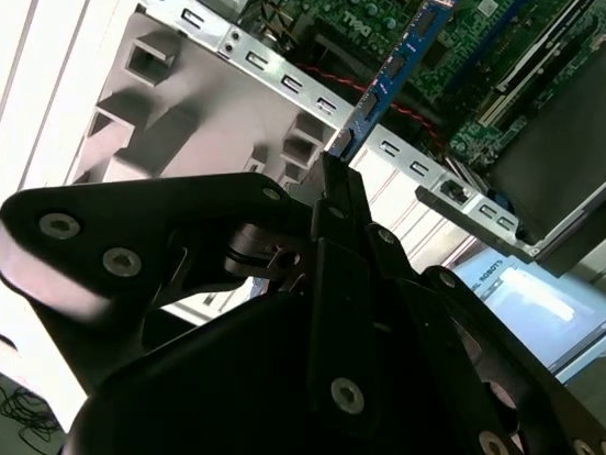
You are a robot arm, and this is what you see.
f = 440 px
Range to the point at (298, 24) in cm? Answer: 33.2 centimeters.
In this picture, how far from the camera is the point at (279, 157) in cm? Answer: 42.9 centimeters.
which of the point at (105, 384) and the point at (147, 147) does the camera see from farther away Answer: The point at (147, 147).
